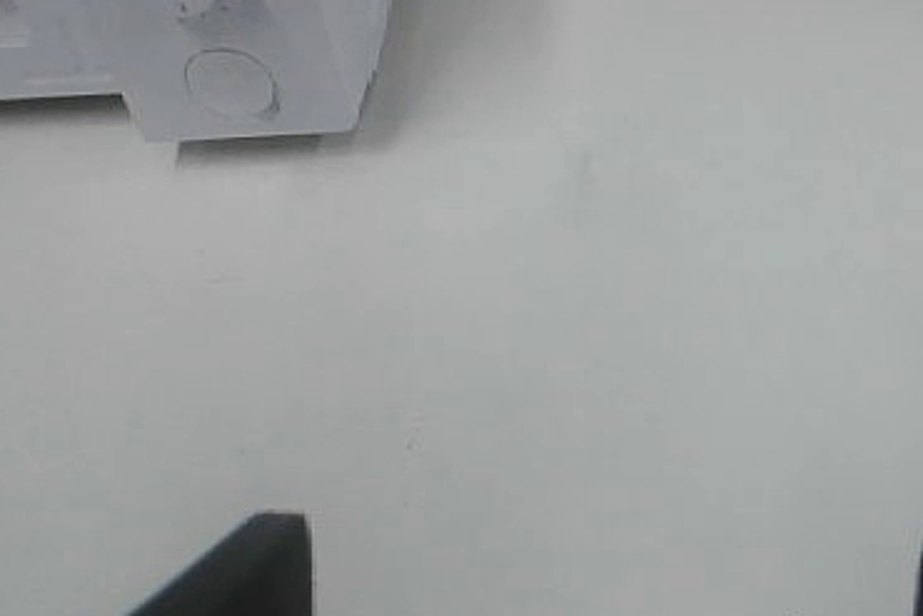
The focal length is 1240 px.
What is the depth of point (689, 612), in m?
0.39
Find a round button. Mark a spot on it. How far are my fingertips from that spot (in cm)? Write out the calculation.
Where the fingertips would meet: at (626, 608), depth ≈ 12.0 cm
Round button: at (228, 81), depth ≈ 51.1 cm
Forward = object depth - fingertip depth = 51.1 - 12.0 = 39.1 cm
Right of the fingertips ≈ -16.2 cm
Down from the fingertips ≈ -11.4 cm
Distance = √(forward² + right² + down²) = √(39.1² + (-16.2)² + (-11.4)²) = 43.8 cm
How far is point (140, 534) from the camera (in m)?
0.42
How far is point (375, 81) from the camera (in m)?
0.57
